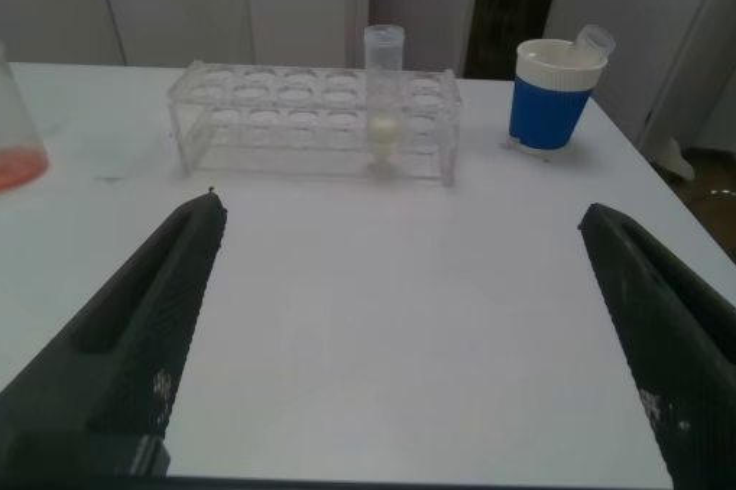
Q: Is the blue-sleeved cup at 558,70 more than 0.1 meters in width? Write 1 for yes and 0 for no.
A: 0
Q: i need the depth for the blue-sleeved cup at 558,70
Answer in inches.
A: Approx. 15.5 inches
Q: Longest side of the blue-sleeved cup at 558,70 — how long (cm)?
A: Approx. 10.4 centimeters
